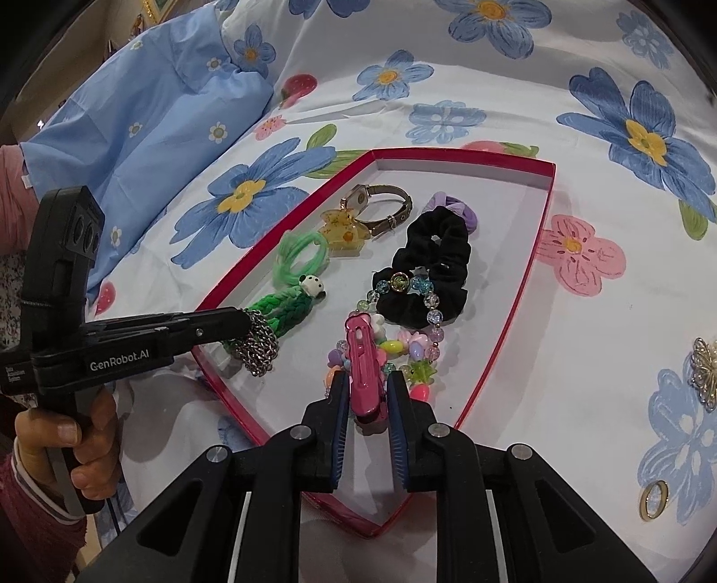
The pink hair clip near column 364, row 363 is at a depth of 12.8 centimeters.
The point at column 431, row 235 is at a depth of 18.1 centimeters.
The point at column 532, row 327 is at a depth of 13.6 centimeters.
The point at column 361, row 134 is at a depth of 34.8 centimeters.
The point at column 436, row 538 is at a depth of 8.7 centimeters.
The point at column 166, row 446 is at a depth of 11.8 centimeters.
